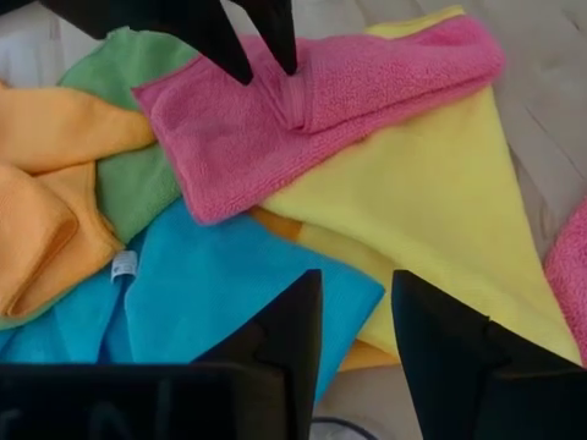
Estimate depth: the point at x=168, y=318. Answer in centimetres.

25.0

From the camera, how far is the point at x=429, y=65? Answer in centimetres.

26.3

Quick one: depth of the point at x=187, y=148? Answer in centimetres.

28.9

Checking: how far is the point at x=446, y=331 from my camera right now? Answer in centimetres.

6.8

Tell me how far into the scene the point at x=555, y=89 sits, measured from the camera. Answer in centimetres.

27.7

Compute the depth of the point at x=378, y=163 in camera coordinates. Answer in centimetres.

25.4

